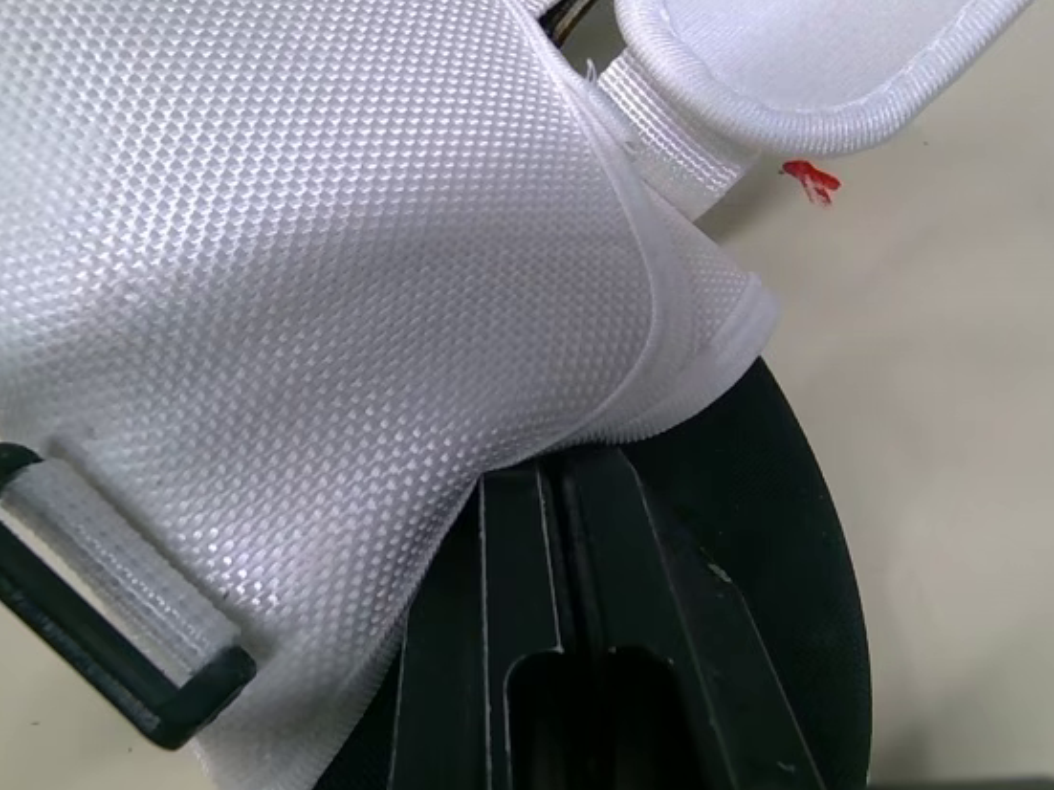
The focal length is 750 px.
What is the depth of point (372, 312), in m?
0.077
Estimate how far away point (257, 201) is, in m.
0.074
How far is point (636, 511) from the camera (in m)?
0.071
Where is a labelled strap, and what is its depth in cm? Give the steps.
Pixel: (169, 618)
Opposite edges: (18, 474), (210, 660)
Apparent size = √((210 − 18)² + (660 − 474)²) = 267 px
Physical size ≈ 2.4 cm
Distance = focal length × physical size ÷ apparent size = 750 × 2.4 ÷ 267 = 6.7 cm
